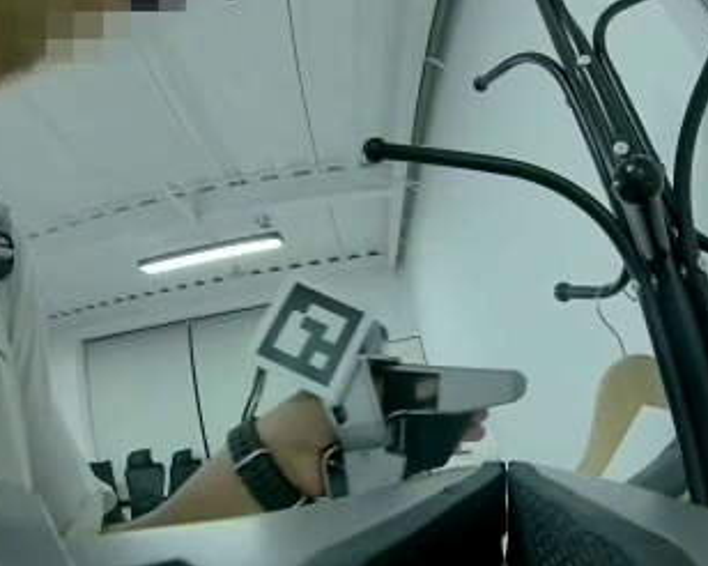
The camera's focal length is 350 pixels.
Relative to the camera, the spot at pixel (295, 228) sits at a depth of three hundred thirty-six centimetres.
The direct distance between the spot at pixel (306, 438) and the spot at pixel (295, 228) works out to three hundred twenty-two centimetres.
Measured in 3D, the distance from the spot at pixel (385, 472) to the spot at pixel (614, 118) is thirty centimetres.
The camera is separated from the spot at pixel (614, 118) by nineteen centimetres.
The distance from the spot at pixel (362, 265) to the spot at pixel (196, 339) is two hundred fifteen centimetres.
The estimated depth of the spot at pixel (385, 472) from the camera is twenty-two centimetres.
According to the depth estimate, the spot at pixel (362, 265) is four hundred thirteen centimetres from the camera.
